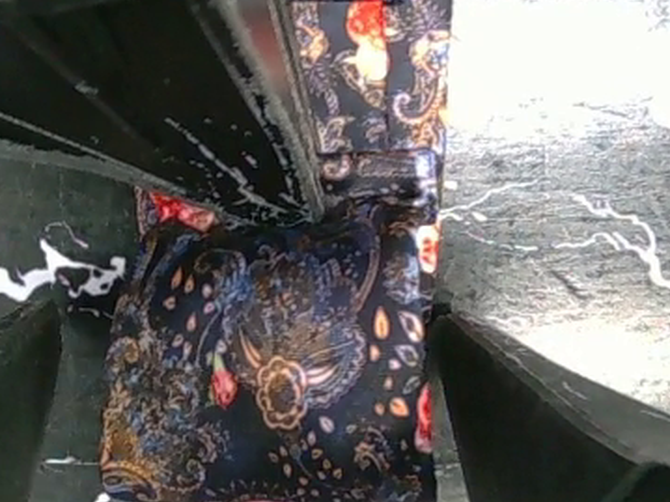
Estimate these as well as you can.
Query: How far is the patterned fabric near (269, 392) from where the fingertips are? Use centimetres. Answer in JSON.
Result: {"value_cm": 4}
